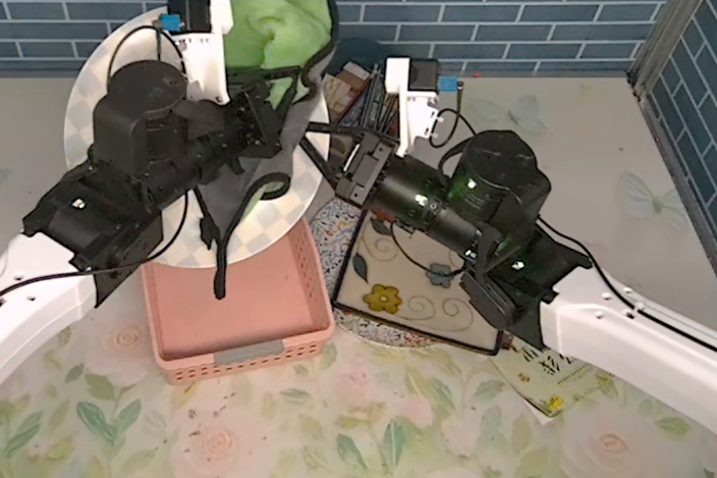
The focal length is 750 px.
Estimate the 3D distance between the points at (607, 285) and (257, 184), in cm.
28.9
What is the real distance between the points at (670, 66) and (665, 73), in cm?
2.3
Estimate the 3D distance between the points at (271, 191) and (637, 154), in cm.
73.7
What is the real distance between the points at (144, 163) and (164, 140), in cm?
2.3
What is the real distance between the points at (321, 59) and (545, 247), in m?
0.26
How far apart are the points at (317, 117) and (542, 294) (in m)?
0.25
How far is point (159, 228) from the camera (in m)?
0.57
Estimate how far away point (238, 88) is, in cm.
61.4
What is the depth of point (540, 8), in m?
1.17
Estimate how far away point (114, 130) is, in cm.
51.9
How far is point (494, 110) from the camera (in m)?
1.19
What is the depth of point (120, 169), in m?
0.55
